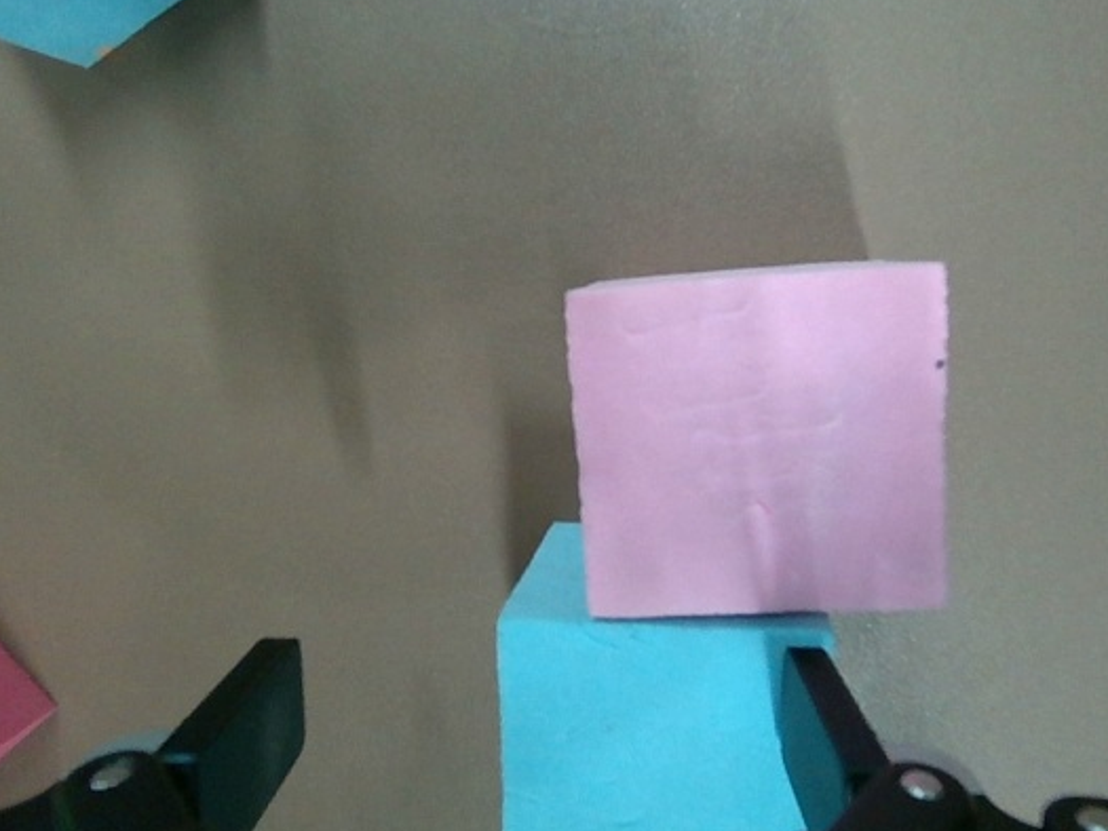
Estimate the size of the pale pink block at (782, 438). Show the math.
True span ≈ 6.1 cm
Endpoints: (576, 444), (941, 434)
Apparent span = √((941 − 576)² + (444 − 434)²) = 365 px
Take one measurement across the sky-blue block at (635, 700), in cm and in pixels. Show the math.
True span ≈ 5.1 cm
Endpoints: (501, 700), (777, 700)
Apparent span = 777 − 501 = 276 px
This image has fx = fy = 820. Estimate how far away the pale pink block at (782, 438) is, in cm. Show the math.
Depth = focal length × true span / apparent span = 820 × 6.1 / 365 = 13.7 cm
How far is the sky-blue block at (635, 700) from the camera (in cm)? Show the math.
Depth = focal length × true span / apparent span = 820 × 5.1 / 276 = 15.2 cm
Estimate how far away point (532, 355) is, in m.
0.203
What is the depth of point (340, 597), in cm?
22.0
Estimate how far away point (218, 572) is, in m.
0.223
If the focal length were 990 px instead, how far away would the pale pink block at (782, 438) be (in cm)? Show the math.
Depth = focal length × true span / apparent span = 990 × 6.1 / 365 = 16.5 cm
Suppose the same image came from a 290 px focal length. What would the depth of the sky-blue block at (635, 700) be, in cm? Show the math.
Depth = focal length × true span / apparent span = 290 × 5.1 / 276 = 5.4 cm
